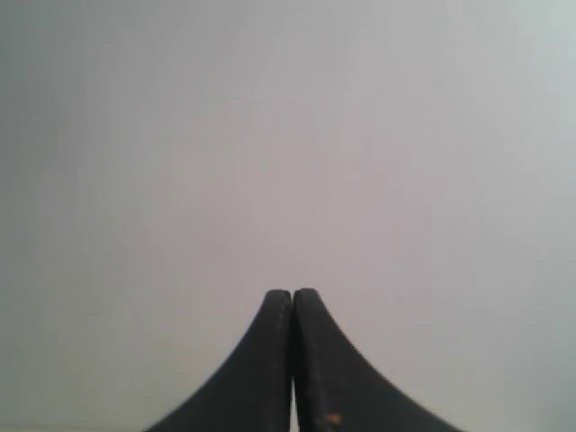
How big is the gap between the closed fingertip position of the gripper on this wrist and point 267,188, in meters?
0.52

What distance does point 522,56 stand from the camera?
23.87 inches

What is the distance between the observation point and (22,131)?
61.9cm

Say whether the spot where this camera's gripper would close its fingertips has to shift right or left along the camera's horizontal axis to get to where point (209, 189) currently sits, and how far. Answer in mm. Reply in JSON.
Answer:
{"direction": "left", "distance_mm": 113}

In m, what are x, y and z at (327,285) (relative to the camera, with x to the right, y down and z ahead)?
(0.061, 0.131, 0.663)

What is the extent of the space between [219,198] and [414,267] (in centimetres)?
30.6

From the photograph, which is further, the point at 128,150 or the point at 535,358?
the point at 535,358

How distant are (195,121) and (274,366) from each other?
1.872ft

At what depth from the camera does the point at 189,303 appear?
26.16 inches

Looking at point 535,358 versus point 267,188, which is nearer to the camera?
point 267,188

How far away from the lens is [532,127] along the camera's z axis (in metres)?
0.62

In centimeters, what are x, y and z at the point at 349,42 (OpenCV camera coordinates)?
(8.5, -21.0, 60.3)

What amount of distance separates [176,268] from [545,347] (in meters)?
0.58

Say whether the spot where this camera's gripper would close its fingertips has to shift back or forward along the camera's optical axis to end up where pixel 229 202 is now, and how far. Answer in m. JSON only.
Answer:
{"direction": "forward", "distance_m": 0.519}

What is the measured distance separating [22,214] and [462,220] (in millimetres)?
631

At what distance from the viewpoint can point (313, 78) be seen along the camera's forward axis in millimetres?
610

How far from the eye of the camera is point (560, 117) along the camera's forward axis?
62.1cm

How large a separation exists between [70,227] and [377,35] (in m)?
0.51

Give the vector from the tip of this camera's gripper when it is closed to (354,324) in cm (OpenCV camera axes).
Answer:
(10.1, 15.9, 55.6)

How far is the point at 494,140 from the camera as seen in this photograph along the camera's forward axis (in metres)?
0.63

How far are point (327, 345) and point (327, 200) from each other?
1.823 feet

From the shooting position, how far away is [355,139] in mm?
625

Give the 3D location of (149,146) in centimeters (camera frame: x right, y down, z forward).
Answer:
(-19.2, -7.2, 62.4)

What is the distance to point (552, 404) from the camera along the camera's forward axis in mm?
711
